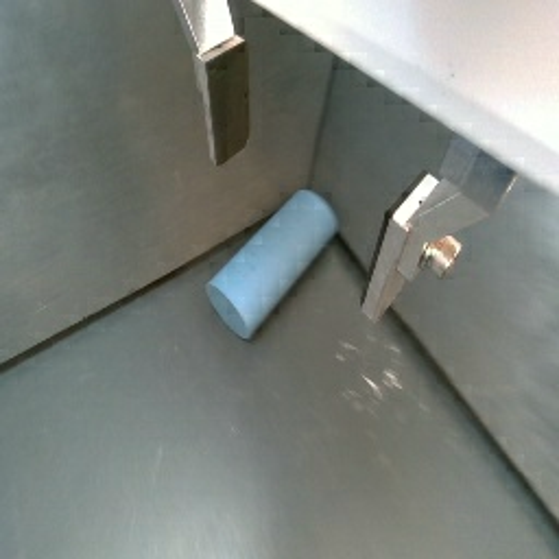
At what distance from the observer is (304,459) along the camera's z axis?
0.207 meters

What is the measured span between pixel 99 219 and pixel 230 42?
14.2 centimetres

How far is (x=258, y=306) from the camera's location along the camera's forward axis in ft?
0.752

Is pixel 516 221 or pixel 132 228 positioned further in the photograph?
pixel 132 228

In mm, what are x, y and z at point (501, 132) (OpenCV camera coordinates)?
(42, -21, 62)

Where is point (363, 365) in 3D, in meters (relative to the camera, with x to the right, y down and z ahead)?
(0.063, 0.044, 0.237)

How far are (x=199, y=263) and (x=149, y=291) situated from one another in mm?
41

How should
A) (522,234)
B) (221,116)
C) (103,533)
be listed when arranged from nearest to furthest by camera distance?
1. (221,116)
2. (103,533)
3. (522,234)

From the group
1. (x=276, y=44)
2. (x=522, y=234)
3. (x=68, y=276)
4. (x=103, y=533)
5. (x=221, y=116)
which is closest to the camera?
(x=221, y=116)

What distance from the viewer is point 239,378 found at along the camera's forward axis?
0.753 feet

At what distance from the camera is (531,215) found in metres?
0.208

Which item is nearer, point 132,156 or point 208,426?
point 208,426

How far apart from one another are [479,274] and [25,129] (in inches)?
11.65

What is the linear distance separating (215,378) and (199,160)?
0.122m

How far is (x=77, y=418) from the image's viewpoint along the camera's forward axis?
0.212 metres

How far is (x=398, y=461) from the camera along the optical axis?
20.9 centimetres

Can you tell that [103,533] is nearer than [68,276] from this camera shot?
Yes

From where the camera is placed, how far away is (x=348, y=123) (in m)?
0.285

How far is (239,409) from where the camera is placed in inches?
8.66

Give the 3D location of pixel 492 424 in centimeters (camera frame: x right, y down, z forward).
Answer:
(13.4, 6.5, 20.7)

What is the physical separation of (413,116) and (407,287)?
0.318 ft

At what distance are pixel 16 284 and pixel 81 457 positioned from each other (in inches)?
3.71

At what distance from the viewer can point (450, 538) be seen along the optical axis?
19.0 centimetres
